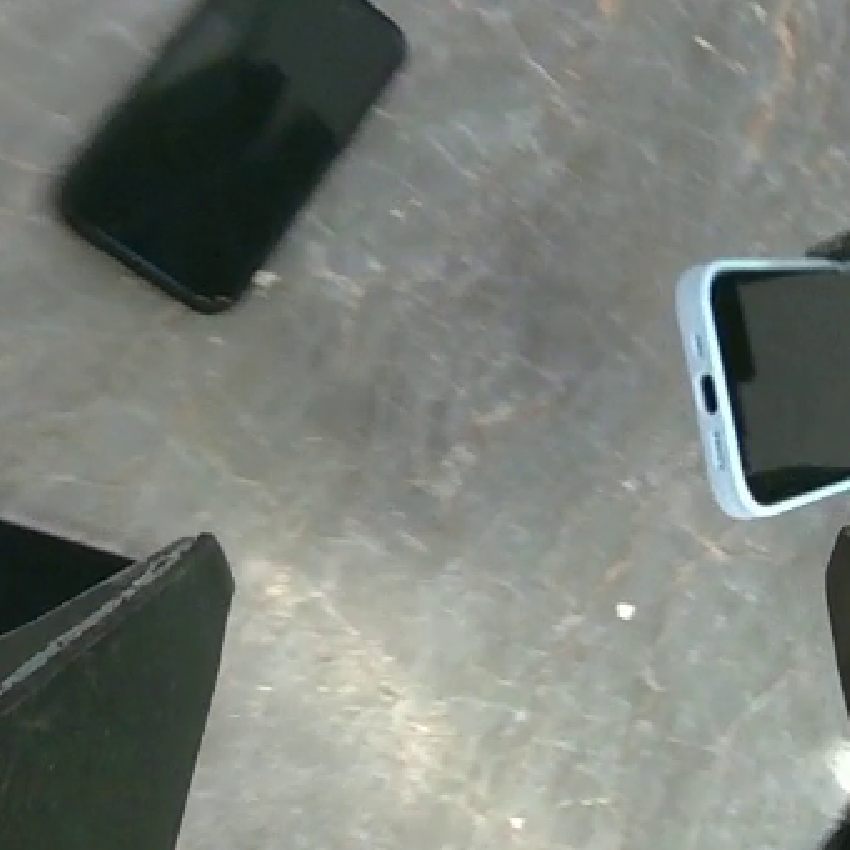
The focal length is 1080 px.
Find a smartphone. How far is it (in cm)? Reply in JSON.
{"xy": [208, 153], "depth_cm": 40.2}
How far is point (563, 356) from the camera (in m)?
0.475
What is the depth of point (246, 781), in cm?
38.1
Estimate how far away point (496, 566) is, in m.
0.442
